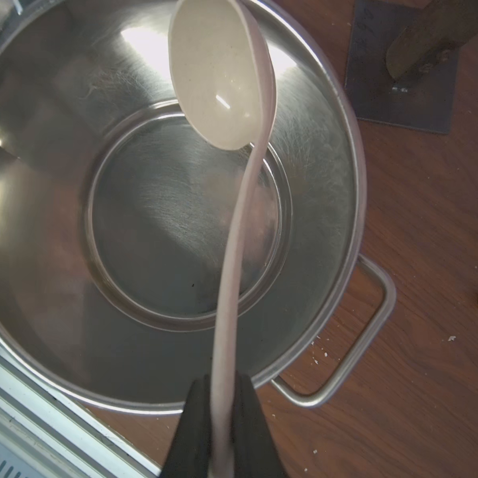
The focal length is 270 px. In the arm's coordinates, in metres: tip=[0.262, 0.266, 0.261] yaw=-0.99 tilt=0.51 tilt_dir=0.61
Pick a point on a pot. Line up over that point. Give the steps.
Pot: at (90, 193)
Where the gripper would land: (220, 395)
Error right in the picture: about -0.150 m
Error up in the picture: about 0.114 m
Picture right, in the arm's axes = (cos(yaw), sin(yaw)) = (cos(-0.99), sin(-0.99)) = (0.549, -0.836)
Picture up, in the arm's axes = (-sin(yaw), cos(yaw)) = (0.836, 0.549)
Move = error right * picture right + error up * picture up = -0.150 * (0.549, -0.836) + 0.114 * (0.836, 0.549) = (0.013, 0.188) m
Target = tip + move = (0.262, 0.266) + (0.013, 0.188) = (0.275, 0.454) m
Distance to move = sqrt(0.013^2 + 0.188^2) = 0.188 m
Already lined up (within 0.02 m)? 0.188 >= 0.02, so no
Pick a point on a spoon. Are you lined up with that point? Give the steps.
Spoon: at (220, 63)
Where the gripper would land: (220, 395)
Error right in the picture: about 0.000 m
Error up in the picture: about 0.148 m
Picture right, in the arm's axes = (cos(yaw), sin(yaw)) = (cos(-0.99), sin(-0.99)) = (0.549, -0.836)
Picture up, in the arm's axes = (-sin(yaw), cos(yaw)) = (0.836, 0.549)
Move = error right * picture right + error up * picture up = 0.000 * (0.549, -0.836) + 0.148 * (0.836, 0.549) = (0.124, 0.081) m
Target = tip + move = (0.262, 0.266) + (0.124, 0.081) = (0.386, 0.347) m
Distance to move = sqrt(0.124^2 + 0.081^2) = 0.148 m
Lined up (within 0.02 m)? 0.148 >= 0.02, so no
